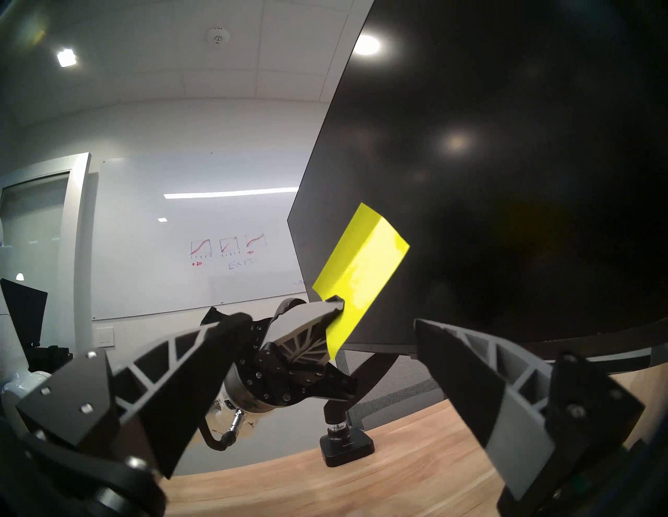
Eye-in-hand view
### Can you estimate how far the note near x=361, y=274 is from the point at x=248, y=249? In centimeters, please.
182.2 centimeters

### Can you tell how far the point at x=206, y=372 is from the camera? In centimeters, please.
7.9 centimeters

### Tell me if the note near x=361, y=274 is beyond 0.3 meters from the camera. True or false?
false

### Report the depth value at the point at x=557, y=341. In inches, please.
5.4 inches

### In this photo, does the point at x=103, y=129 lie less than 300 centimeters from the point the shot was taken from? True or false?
true

